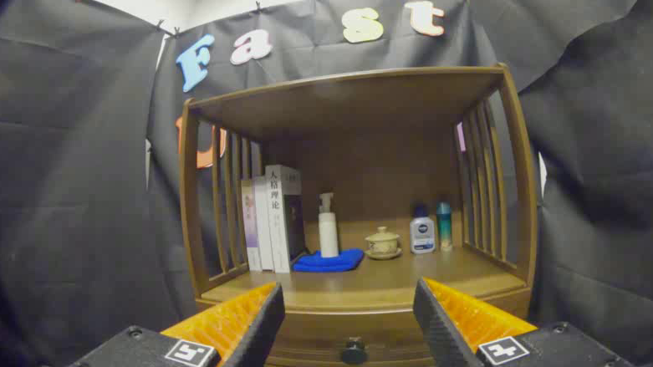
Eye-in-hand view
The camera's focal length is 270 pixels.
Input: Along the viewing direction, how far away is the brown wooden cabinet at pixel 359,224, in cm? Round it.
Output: Estimated at 70 cm.
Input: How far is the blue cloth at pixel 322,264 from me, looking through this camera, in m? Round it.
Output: Roughly 0.57 m.
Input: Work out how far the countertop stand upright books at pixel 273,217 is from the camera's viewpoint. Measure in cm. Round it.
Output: Depth: 58 cm.
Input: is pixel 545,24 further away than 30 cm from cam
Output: yes
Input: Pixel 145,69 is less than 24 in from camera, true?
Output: no
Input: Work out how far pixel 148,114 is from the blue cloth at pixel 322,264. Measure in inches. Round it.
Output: They're about 49 in apart.
